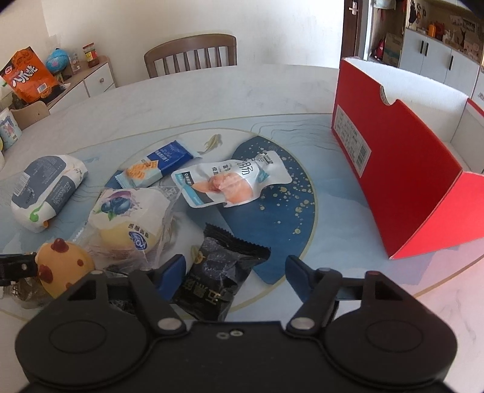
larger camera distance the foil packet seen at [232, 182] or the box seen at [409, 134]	the foil packet
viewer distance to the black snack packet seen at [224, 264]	14.0 centimetres
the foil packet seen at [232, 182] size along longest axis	10.4 centimetres
